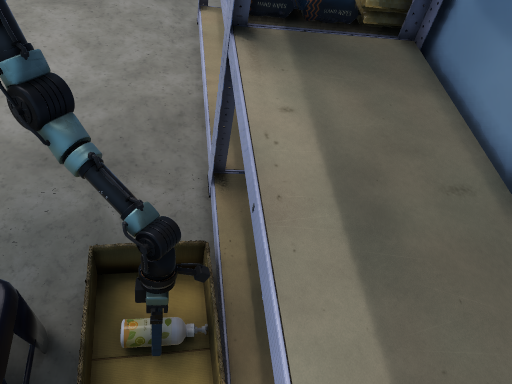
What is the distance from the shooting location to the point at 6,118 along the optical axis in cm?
131.2

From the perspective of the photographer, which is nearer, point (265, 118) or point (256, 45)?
point (265, 118)

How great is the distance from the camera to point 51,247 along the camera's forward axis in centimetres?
105.9

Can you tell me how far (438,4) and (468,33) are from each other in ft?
0.328

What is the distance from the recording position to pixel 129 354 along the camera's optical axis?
918 millimetres

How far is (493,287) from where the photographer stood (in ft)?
1.884

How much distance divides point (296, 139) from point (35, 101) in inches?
16.32

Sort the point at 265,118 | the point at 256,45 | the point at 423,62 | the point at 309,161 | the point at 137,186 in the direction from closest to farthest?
1. the point at 309,161
2. the point at 265,118
3. the point at 256,45
4. the point at 423,62
5. the point at 137,186

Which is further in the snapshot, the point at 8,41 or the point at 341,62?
the point at 341,62

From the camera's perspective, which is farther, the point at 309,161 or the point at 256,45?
the point at 256,45

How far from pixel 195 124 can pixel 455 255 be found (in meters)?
0.978

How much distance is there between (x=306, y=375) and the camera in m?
0.464

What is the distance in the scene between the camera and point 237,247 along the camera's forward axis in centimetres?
106.4

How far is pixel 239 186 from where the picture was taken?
119.2 cm

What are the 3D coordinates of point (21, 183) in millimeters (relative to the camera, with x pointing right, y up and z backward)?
(-592, 21, -1167)

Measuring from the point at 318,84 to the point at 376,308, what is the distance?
43.1 centimetres

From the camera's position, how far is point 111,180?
2.541ft

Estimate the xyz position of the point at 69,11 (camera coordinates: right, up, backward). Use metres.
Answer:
(-0.701, 0.679, -1.739)

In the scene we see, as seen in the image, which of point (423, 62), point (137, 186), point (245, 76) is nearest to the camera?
point (245, 76)

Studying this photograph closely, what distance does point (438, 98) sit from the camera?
844 millimetres

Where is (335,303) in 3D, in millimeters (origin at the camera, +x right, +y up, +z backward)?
(90, -126, -524)

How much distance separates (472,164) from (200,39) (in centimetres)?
119.9

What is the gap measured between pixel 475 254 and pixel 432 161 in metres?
0.173
